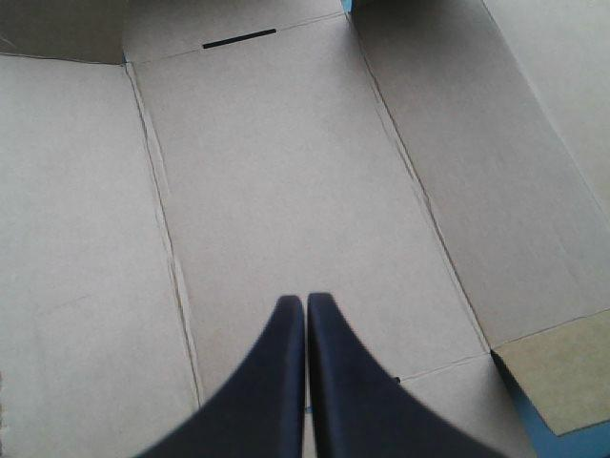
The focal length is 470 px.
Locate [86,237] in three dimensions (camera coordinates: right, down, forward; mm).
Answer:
(-143, 21, 315)

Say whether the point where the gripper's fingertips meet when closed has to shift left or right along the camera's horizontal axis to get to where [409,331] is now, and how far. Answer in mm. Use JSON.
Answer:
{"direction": "right", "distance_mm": 66}

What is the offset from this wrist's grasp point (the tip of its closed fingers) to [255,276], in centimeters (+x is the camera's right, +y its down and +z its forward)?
(-3.1, 1.5, 18.9)

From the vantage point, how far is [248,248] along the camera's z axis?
0.317 meters

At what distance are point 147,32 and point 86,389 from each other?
0.273m

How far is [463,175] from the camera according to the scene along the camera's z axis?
13.53 inches

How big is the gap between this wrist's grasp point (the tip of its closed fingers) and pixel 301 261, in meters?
0.194

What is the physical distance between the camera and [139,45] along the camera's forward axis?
38.3 cm

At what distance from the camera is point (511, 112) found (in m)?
0.367

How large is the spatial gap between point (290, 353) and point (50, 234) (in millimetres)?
281

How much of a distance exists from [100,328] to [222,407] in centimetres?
25.1

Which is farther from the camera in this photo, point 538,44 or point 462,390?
point 538,44

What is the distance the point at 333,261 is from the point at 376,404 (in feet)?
0.802

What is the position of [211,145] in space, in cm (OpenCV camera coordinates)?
(-6.7, -4.4, 34.8)

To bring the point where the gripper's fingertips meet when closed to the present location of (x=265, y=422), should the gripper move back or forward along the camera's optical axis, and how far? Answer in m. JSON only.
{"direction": "back", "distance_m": 0.054}

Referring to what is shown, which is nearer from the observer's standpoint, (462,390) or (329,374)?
(329,374)

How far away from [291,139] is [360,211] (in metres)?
0.076

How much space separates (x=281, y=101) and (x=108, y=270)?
175 mm

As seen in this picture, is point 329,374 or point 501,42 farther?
point 501,42

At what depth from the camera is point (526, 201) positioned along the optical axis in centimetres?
33.6

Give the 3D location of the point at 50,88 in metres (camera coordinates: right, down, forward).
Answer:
(-0.190, -0.089, 0.362)

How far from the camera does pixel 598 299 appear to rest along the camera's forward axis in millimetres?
309

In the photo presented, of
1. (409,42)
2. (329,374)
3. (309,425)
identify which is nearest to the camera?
(329,374)

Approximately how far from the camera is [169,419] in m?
0.273

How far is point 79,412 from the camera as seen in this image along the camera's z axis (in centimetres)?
27.2

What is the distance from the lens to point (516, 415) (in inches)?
11.02

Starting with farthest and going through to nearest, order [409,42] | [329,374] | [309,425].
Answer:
[409,42]
[309,425]
[329,374]
